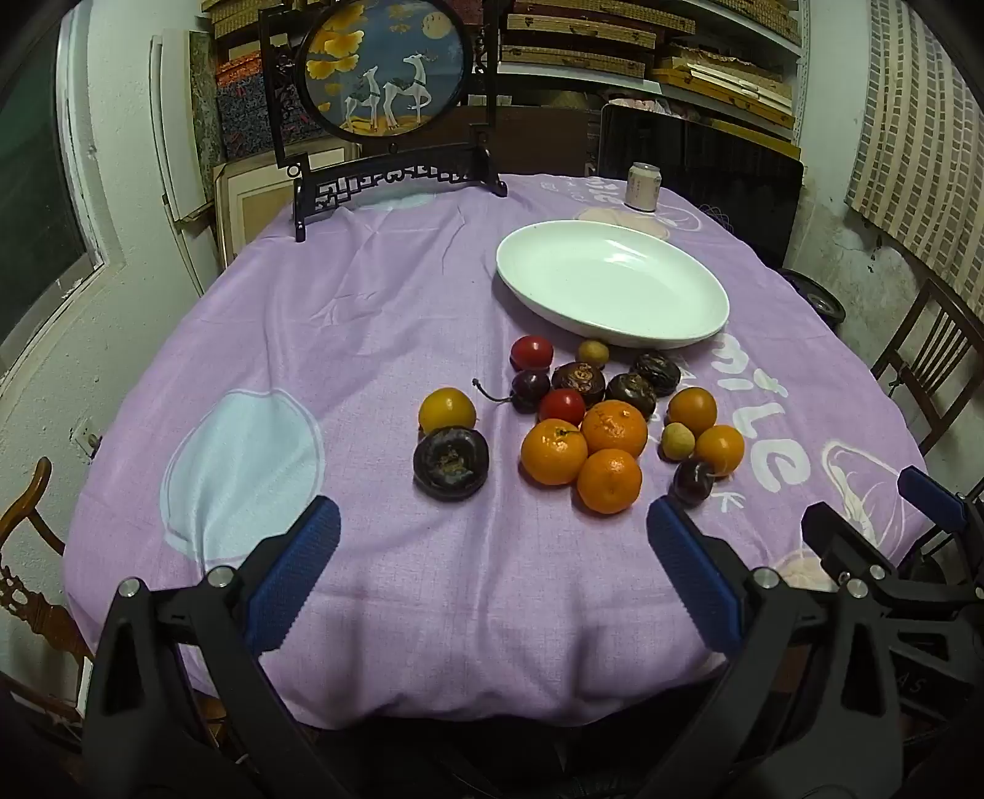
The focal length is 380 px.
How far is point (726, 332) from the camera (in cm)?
34.6
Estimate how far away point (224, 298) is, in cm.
38.8
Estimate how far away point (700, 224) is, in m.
0.590
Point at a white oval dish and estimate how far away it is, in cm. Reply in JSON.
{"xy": [613, 284], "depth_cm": 39.6}
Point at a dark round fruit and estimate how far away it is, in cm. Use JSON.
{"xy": [452, 456], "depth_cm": 21.5}
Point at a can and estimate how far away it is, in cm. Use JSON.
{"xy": [644, 184], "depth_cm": 58.8}
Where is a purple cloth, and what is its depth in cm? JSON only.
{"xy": [285, 392], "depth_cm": 27.0}
